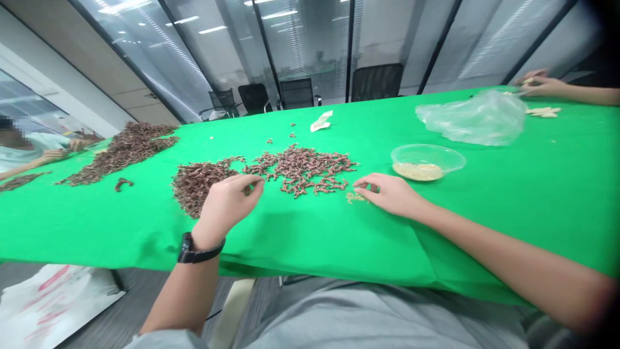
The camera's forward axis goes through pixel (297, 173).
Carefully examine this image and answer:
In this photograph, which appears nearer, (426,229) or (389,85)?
(426,229)

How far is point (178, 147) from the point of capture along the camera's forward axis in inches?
33.37

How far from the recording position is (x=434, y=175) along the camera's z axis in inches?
14.38

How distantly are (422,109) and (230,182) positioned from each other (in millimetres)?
676

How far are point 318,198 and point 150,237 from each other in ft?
1.315

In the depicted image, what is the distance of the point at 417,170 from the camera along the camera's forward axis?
1.273 feet

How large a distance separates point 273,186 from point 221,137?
0.639 m

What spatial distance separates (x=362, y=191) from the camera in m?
0.327

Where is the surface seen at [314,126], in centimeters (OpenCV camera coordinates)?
(8.2, -29.9, 72.6)

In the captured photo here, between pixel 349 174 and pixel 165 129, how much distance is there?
54.93 inches

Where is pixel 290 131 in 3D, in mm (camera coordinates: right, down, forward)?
(-36, -284, 760)

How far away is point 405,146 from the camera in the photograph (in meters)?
0.379

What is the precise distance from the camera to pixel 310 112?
0.937 metres

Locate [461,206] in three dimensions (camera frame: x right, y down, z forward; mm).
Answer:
(338, 89, 314)

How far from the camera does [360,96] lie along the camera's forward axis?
1429 mm

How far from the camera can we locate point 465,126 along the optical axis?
1.451 ft

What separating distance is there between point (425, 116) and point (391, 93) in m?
1.293

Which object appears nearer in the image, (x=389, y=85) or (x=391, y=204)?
(x=391, y=204)

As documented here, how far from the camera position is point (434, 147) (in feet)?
1.205

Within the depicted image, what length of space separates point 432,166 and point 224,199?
499mm
